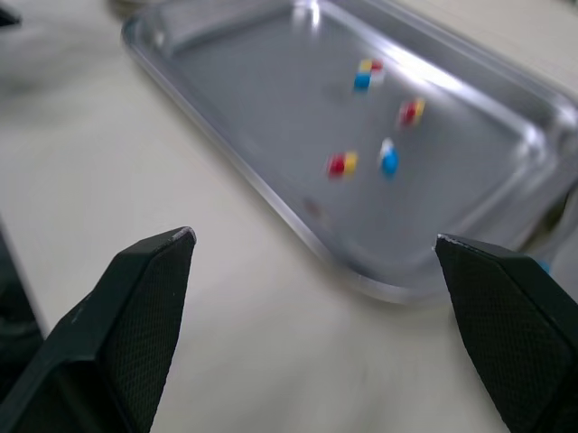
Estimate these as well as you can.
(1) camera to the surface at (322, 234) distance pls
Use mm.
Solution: 196 mm
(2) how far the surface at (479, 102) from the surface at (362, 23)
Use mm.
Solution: 137 mm
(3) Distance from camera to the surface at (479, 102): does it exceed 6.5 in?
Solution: yes
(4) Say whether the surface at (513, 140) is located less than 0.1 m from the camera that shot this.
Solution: no
